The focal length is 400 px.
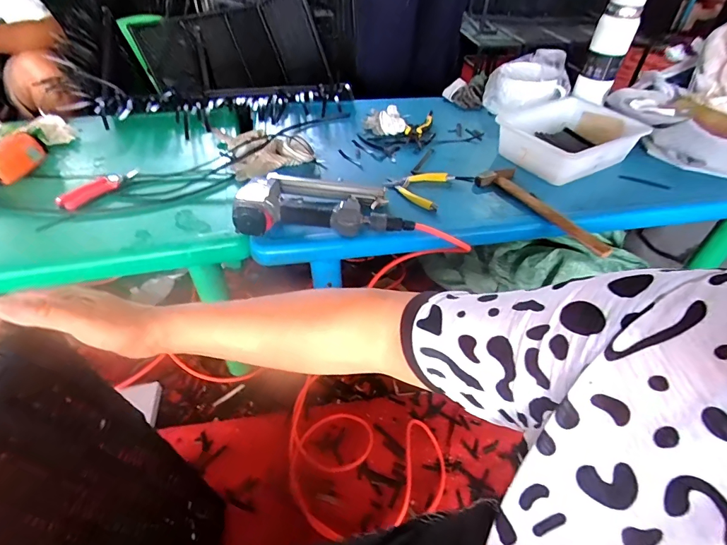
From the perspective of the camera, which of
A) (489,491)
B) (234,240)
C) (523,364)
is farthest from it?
(489,491)

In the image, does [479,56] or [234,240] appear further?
[479,56]

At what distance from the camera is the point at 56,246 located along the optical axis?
63.2 centimetres

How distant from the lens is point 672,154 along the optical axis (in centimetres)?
83.3

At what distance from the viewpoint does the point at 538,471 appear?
23.5 centimetres

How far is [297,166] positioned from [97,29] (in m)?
0.673

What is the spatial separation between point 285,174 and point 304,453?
58.3 centimetres

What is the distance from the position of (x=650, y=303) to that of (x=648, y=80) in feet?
3.471

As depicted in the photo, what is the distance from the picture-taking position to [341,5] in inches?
62.15

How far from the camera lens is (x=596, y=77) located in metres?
1.010

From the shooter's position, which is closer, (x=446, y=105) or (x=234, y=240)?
(x=234, y=240)

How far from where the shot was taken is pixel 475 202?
73.9 cm

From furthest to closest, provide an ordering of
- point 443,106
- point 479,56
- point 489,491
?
point 479,56
point 443,106
point 489,491

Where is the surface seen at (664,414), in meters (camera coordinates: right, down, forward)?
(0.140, 0.066, 0.185)

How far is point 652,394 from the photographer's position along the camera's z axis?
0.189 metres

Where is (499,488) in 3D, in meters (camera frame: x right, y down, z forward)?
(0.279, 0.442, 0.815)

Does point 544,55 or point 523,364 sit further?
point 544,55

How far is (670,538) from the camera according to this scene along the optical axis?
17.5 cm

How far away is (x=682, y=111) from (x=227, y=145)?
99.4 centimetres

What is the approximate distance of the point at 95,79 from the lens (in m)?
0.938

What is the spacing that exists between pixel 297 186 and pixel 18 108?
130.6 cm

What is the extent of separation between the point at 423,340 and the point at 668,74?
3.559ft

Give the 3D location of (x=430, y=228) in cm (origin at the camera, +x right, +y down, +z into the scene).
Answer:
(10.9, -7.2, 64.4)
